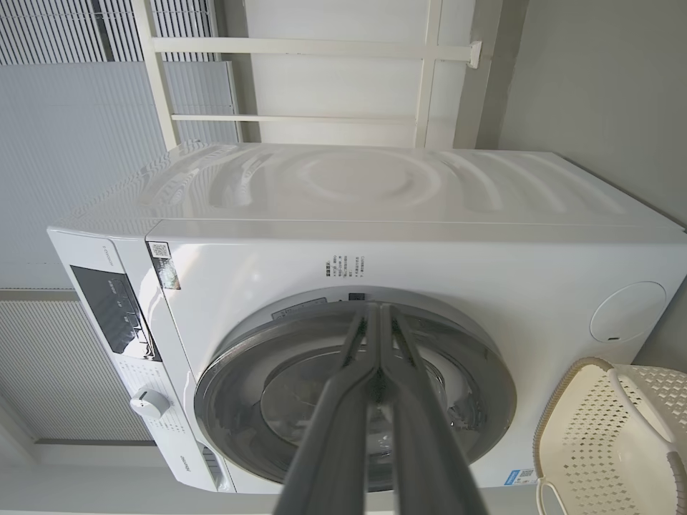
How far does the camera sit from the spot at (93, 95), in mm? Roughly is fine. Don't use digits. one thousand forty-two millimetres
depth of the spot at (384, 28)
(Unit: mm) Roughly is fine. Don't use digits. nine hundred forty-four millimetres
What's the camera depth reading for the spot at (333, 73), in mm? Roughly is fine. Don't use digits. one thousand eighteen millimetres
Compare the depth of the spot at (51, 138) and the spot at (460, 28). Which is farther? the spot at (51, 138)
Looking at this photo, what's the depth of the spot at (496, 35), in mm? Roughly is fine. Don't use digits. eight hundred sixty-four millimetres
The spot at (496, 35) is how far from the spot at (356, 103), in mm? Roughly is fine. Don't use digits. four hundred twenty-one millimetres
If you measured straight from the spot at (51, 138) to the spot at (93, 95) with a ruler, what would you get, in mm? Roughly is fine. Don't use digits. two hundred thirteen millimetres
